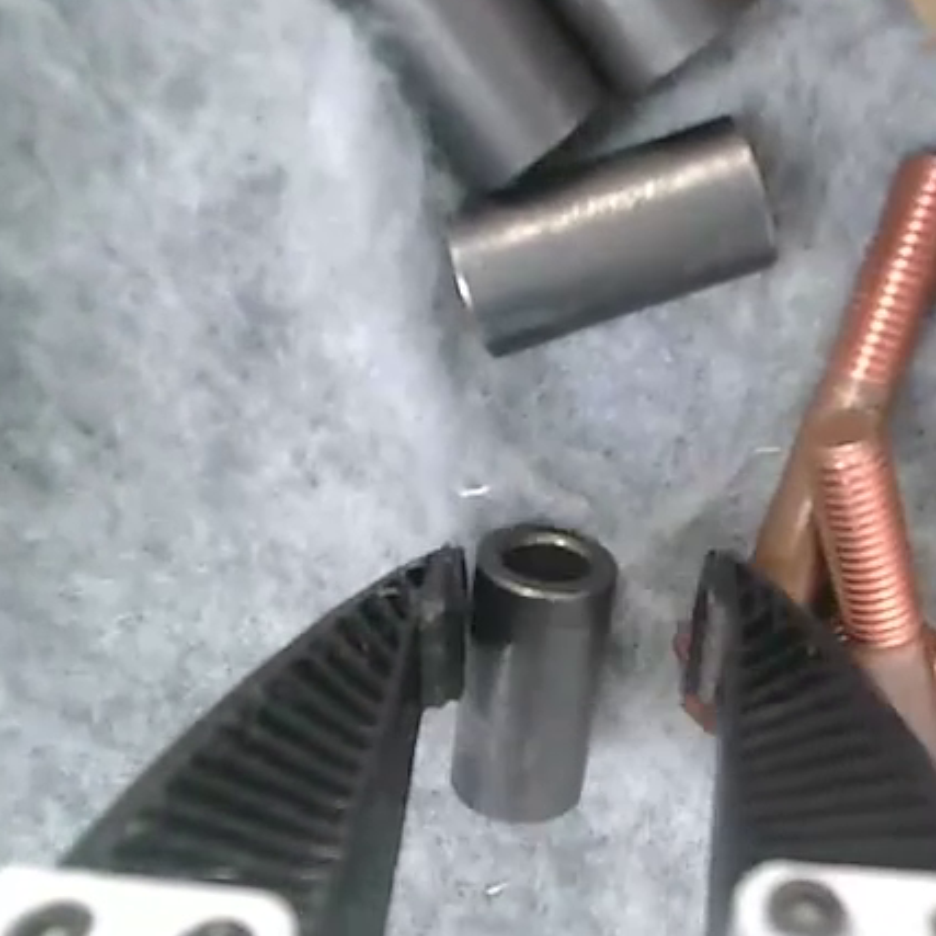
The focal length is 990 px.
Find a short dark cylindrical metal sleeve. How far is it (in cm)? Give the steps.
Location: (505, 779)
Endpoints: (510, 821), (552, 528)
Apparent size = sqrt((552 - 510)**2 + (821 - 528)**2) = 296 px
Real size ~ 3.9 cm
Distance = focal length * real size / apparent size = 990 * 3.9 / 296 = 13.0 cm
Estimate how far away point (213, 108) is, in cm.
12.1
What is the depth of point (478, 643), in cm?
12.4
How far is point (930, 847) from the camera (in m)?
0.08
